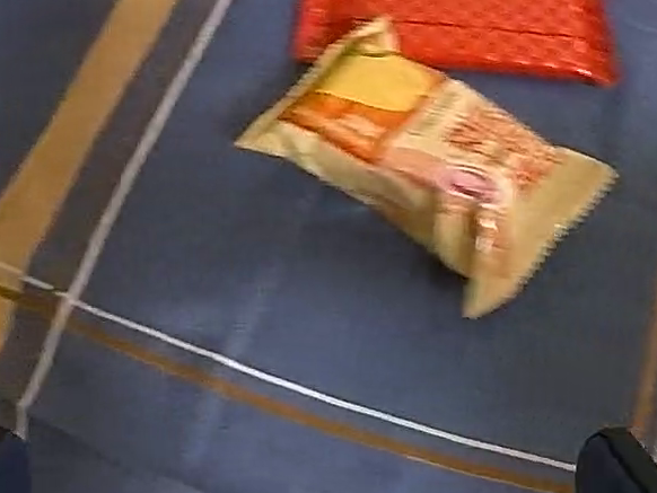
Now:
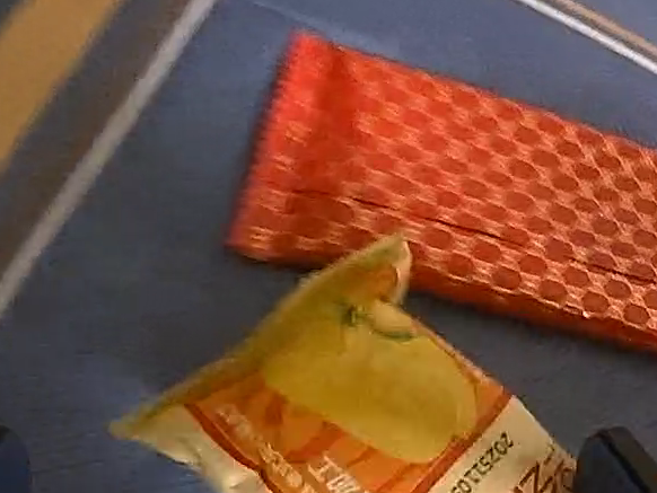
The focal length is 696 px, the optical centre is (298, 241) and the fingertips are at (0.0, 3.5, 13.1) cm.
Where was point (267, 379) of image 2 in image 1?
[316, 90]
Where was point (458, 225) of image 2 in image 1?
[425, 21]
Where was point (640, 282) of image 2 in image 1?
[550, 36]
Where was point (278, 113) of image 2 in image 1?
out of view
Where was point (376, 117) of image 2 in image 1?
out of view
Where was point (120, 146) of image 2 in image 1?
[218, 27]
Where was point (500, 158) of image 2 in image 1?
out of view
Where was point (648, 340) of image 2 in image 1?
[565, 70]
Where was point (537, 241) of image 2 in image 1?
[478, 23]
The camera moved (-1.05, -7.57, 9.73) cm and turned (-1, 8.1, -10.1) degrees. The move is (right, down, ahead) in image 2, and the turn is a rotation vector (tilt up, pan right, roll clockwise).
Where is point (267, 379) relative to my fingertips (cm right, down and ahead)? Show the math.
Same point in image 1: (316, 90)
Lens distortion: small
With the camera's turn undone = (316, 90) rotated by (1, -8.1, 10.1) degrees = (245, 74)
Parallax in y = 74 - 379 = -305 px
Pixels from centre = 74 - 241 = -167 px
Depth = (focal length × move down - pixels from centre × move ahead) / parallax = (696 × (-7.57) - (-167) × 9.73) / (-305) = (-5268.72 - (-1624.91)) / (-305) = -3643.81 / (-305) = 11.9 cm
Right of the camera = (x - centre x) × depth / focal length = (267 - 298) × 11.9 / 696 = -0.5 cm
Down from the camera = (y - centre y) × depth / focal length = (379 - 241) × 11.9 / 696 = 2.4 cm
Offset = (right, down, depth) - fingertips = (-0.5, 2.4, 11.9) - (0.0, 3.5, 13.1) = (-0.5, -1.1, -1.2) cm
Between the fingers? maybe
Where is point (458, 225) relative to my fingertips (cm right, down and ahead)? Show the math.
Same point in image 1: (425, 21)
Lens distortion: small
With the camera's turn undone = (425, 21) rotated by (1, -8.1, 10.1) degrees = (363, 29)
Parallax in y = 29 - 225 = -196 px
Pixels from centre = 29 - 241 = -212 px
Depth = (focal length × move down - pixels from centre × move ahead) / parallax = (696 × (-7.57) - (-212) × 9.73) / (-196) = (-5268.72 - (-2062.76)) / (-196) = -3205.96 / (-196) = 16.4 cm
Right of the camera = (x - centre x) × depth / focal length = (458 - 298) × 16.4 / 696 = 3.8 cm
Down from the camera = (y - centre y) × depth / focal length = (225 - 241) × 16.4 / 696 = -0.4 cm
Offset = (right, down, depth) - fingertips = (3.8, -0.4, 16.4) - (0.0, 3.5, 13.1) = (3.8, -3.9, 3.3) cm
Between the fingers? no
